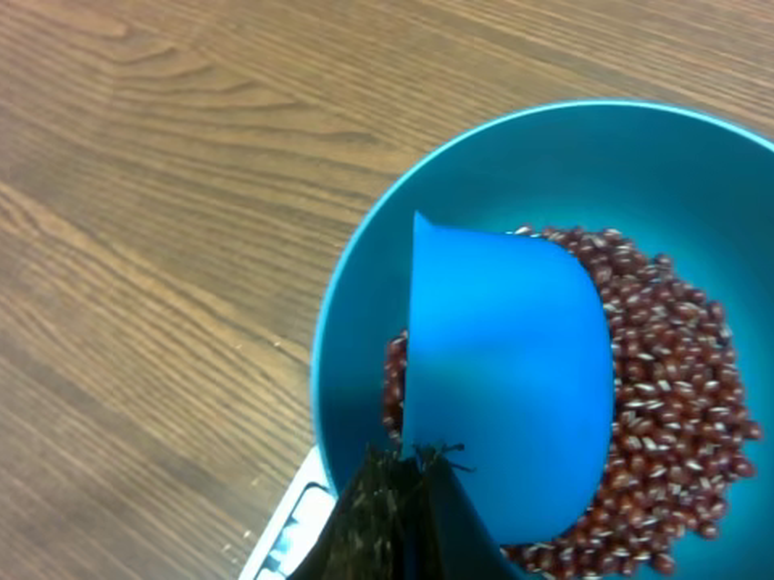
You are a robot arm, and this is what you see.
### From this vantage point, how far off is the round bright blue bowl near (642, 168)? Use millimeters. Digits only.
180

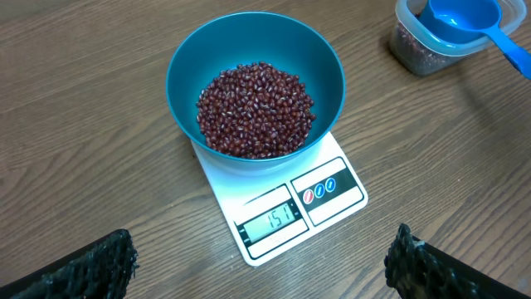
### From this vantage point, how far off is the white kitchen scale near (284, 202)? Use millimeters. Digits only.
292

